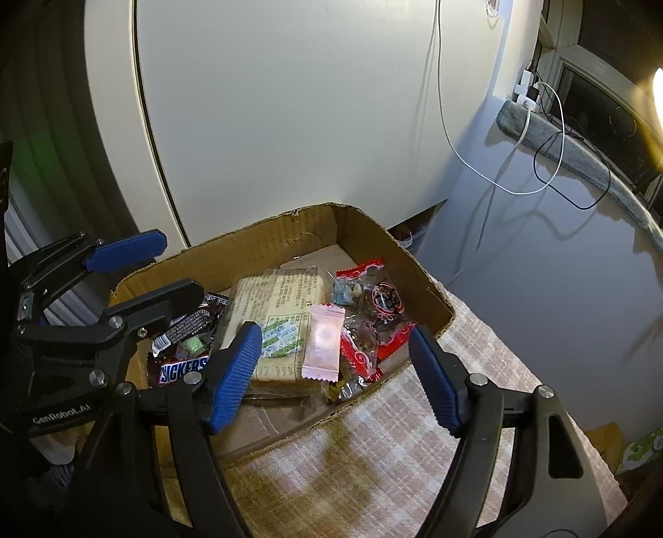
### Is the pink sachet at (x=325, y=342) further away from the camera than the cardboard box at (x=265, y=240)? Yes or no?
No

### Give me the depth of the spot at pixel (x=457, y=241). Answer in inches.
26.8 in

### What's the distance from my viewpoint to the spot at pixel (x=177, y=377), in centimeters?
16.3 cm

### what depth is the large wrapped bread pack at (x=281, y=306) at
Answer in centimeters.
18.5 cm

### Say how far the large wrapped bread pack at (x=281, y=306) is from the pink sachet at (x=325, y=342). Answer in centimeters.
4.9 cm

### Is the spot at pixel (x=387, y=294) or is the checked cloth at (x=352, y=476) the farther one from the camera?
The spot at pixel (x=387, y=294)

